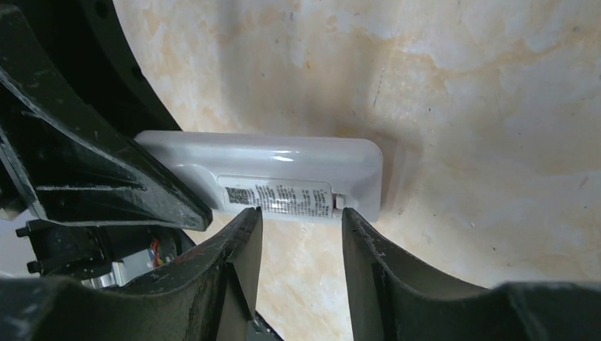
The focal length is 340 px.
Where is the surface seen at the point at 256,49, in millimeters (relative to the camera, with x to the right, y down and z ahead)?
(-29, -79, 220)

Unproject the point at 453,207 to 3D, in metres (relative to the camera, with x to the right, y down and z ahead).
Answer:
(0.067, 0.016, 0.146)

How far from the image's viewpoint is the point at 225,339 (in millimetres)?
80

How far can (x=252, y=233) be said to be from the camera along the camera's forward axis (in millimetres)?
115

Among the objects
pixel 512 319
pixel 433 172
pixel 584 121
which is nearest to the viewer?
pixel 512 319

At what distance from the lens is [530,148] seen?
0.117 meters

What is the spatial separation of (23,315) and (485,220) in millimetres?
146

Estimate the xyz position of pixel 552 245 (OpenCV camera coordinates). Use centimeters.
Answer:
(9.3, 2.8, 12.0)

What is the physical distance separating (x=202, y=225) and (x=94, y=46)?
10.1cm

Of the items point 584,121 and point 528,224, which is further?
point 528,224

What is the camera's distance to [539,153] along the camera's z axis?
0.115m

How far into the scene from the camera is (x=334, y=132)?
0.613 ft

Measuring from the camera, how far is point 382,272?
0.079 meters

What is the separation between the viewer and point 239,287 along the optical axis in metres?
0.094

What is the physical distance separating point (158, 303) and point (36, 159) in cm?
15.0

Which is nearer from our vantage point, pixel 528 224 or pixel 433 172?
pixel 528 224

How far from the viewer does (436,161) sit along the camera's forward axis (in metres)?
0.146

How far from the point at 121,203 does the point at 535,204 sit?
18.6 cm

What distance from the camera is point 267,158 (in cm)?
15.3

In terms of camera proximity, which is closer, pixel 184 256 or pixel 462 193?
pixel 184 256

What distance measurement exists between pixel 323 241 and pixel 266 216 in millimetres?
62

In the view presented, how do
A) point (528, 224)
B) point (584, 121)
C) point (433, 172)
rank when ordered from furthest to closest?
1. point (433, 172)
2. point (528, 224)
3. point (584, 121)

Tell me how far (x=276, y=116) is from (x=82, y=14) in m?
0.114
